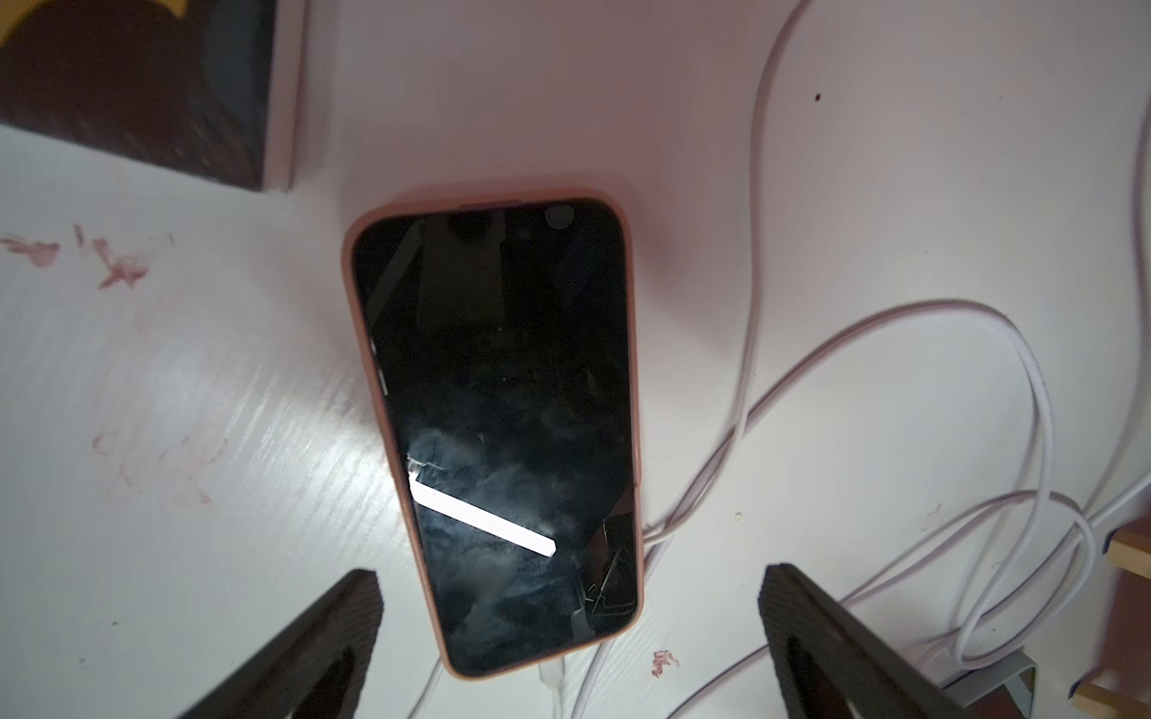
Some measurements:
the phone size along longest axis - 15.2 centimeters
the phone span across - 7.7 centimeters
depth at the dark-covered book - 7.8 centimeters
